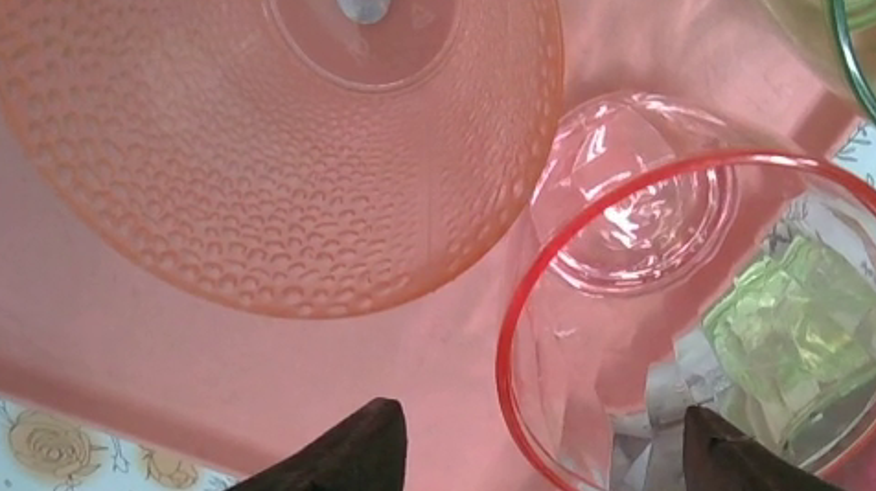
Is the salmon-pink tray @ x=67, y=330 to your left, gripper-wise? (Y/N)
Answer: Y
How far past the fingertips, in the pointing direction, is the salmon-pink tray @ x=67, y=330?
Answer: 5.9cm or so.
